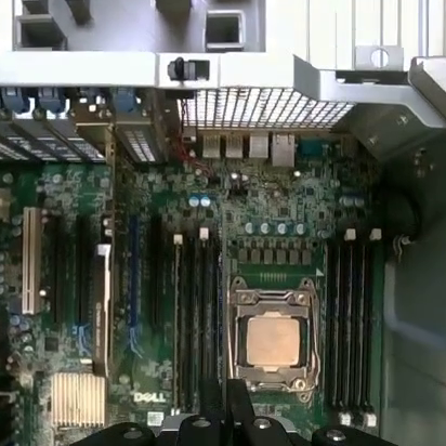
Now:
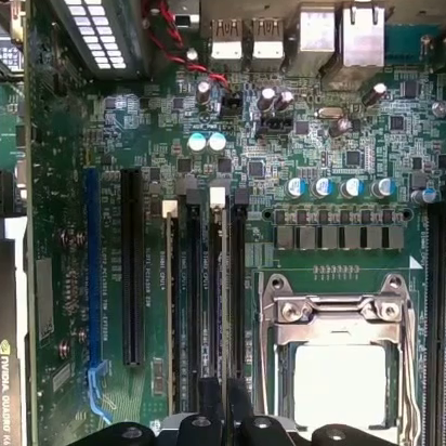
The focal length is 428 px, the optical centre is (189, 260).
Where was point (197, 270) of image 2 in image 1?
[193, 273]
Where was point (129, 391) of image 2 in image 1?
[151, 342]
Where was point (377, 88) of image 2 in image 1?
[296, 173]
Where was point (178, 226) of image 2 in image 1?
[182, 249]
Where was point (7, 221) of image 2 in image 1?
[99, 245]
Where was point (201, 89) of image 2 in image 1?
[197, 172]
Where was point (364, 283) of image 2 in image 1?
[289, 283]
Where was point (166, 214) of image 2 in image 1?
[175, 242]
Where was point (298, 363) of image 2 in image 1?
[249, 328]
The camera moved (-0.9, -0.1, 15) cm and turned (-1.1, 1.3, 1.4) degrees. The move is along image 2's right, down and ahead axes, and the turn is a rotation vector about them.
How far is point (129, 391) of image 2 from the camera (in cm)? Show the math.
In image 1: (151, 342)
Lens distortion: small
With the camera's turn undone = (151, 342) rotated by (1.1, -1.3, -1.4) degrees = (143, 335)
Disparity in y = 335 - 391 = -56 px
Pixels from centre = 335 - 260 = 75 px
Depth = (focal length × move down - pixels from centre × move ahead) / disparity = (428 × (-0.1) - 75 × 15) / (-56) = (-42.8 - 1125) / (-56) = -1167.8 / (-56) = 20.9 cm
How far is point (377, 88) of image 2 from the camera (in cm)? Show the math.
In image 1: (296, 173)
Lens distortion: small
With the camera's turn undone = (296, 173) rotated by (1.1, -1.3, -1.4) degrees = (284, 162)
Disparity in x = 284 - 377 = -93 px
Pixels from centre = 284 - 189 = 95 px
Depth = (focal length × move right - pixels from centre × move ahead) / disparity = (428 × (-0.9) - 95 × 15) / (-93) = (-385.2 - 1425) / (-93) = -1810.2 / (-93) = 19.5 cm
